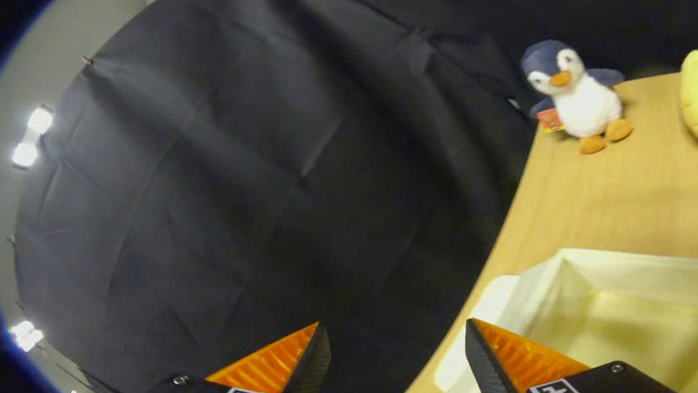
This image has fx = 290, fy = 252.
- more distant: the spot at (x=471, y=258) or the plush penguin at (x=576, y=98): the spot at (x=471, y=258)
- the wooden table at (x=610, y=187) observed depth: 315 millimeters
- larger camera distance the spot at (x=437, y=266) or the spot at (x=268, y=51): the spot at (x=437, y=266)
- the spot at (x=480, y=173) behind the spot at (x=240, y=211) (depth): 138 millimeters
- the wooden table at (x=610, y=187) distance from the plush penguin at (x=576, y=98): 177 millimeters
